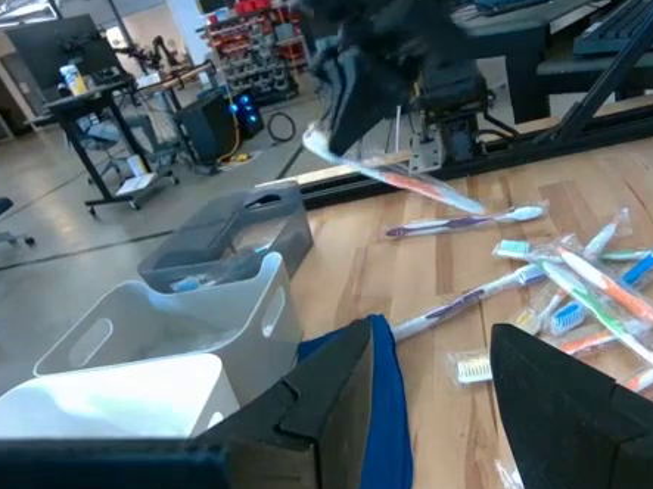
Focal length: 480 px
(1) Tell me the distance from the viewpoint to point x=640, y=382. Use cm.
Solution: 28.7
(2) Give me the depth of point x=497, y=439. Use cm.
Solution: 29.6
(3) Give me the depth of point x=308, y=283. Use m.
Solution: 0.559
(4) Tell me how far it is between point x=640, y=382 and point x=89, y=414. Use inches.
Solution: 16.3
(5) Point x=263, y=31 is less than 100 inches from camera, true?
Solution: no
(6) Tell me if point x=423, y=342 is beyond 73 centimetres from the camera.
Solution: no
